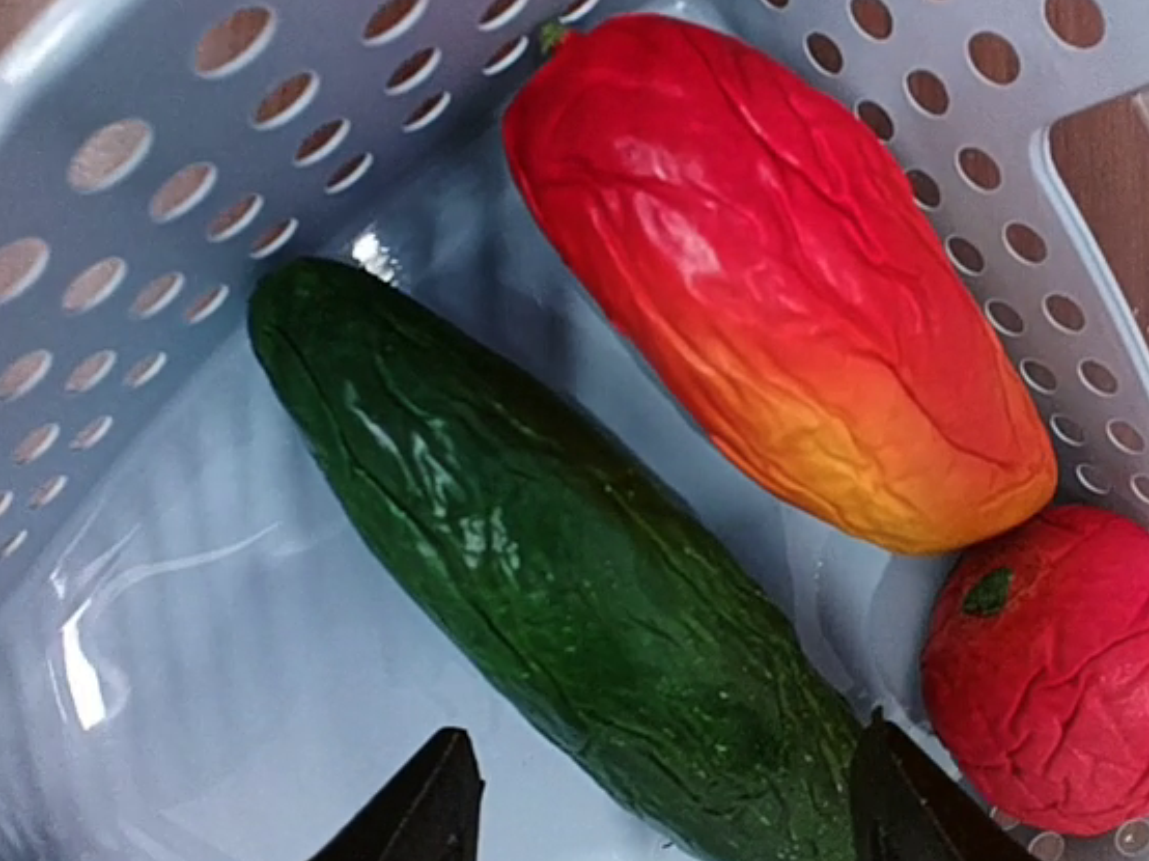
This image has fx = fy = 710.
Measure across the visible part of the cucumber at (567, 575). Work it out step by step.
Real span: about 3.9 cm
Opposite edges: (476, 667), (661, 482)
Apparent span = sqrt((661 - 476)^2 + (667 - 482)^2) = 262 px
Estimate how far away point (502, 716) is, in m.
0.13
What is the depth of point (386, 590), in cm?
12.0
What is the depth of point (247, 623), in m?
0.11
